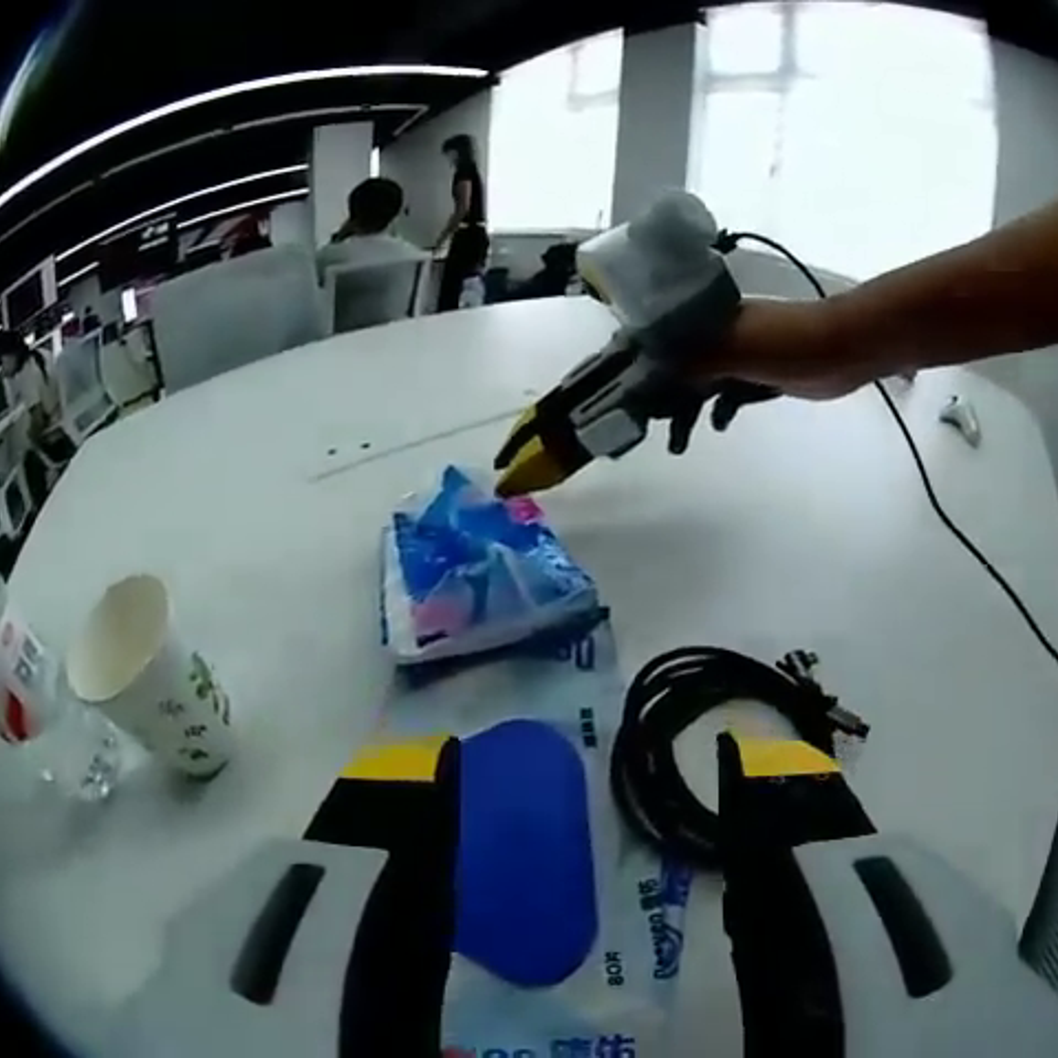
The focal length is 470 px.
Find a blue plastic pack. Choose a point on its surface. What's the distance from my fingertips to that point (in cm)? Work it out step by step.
Where the fingertips would meet: at (564, 723), depth ≈ 12.4 cm
Blue plastic pack: at (477, 571), depth ≈ 19.2 cm
Forward = object depth − fingertip depth = 19.2 − 12.4 = 6.8 cm
Right of the fingertips ≈ -3.8 cm
Down from the fingertips ≈ -3.9 cm
Distance = √(forward² + right² + down²) = √(6.8² + (-3.8)² + (-3.9)²) = 8.7 cm
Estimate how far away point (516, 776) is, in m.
0.17
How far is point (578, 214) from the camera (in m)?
2.80
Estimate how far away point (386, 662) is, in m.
0.22
